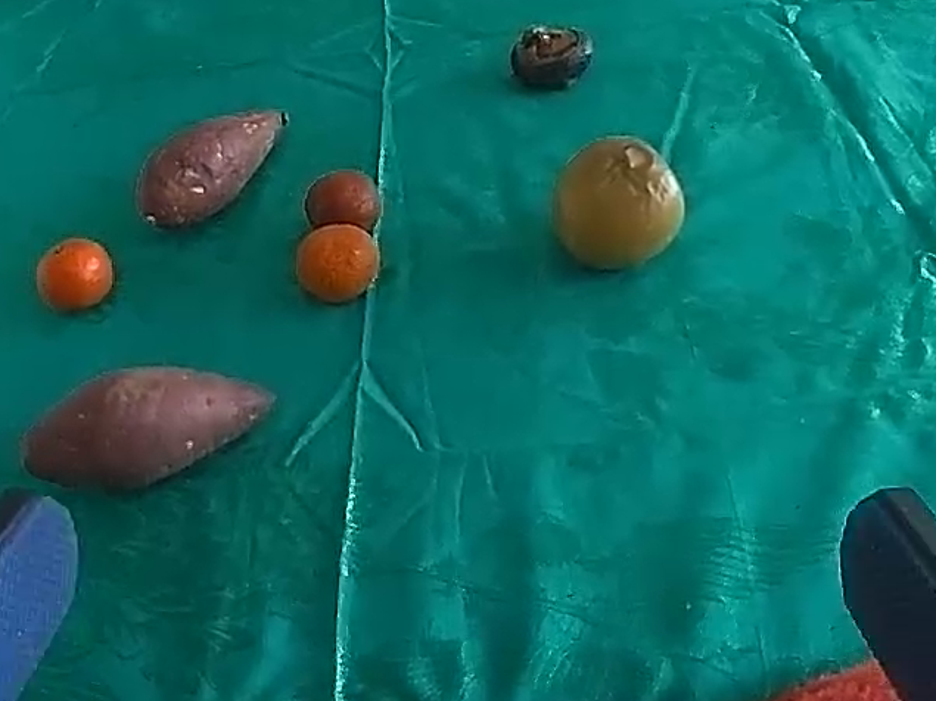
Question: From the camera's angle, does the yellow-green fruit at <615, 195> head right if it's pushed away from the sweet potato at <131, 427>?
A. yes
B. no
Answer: A.

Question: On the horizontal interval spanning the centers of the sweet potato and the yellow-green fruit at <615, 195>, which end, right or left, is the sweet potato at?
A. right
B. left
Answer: B.

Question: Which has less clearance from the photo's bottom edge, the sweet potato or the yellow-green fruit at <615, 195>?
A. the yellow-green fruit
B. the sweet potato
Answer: B.

